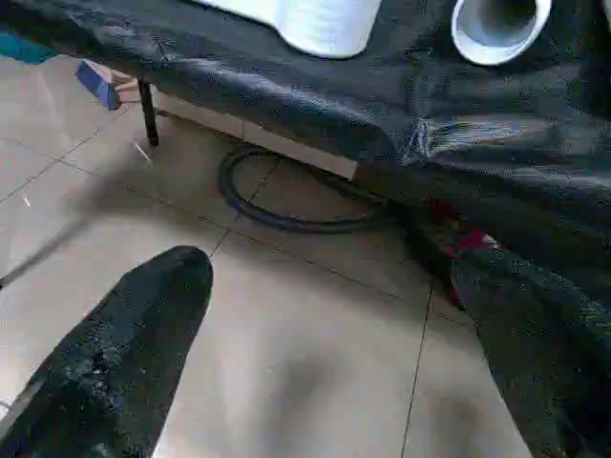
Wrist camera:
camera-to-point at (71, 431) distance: 2.1 inches
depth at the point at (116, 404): 2.4 inches
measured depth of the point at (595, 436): 2.4 inches
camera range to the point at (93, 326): 2.6 inches
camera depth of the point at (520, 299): 3.0 inches
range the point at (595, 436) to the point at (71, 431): 3.1 inches
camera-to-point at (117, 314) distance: 2.7 inches
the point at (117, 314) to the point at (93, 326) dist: 0.2 inches
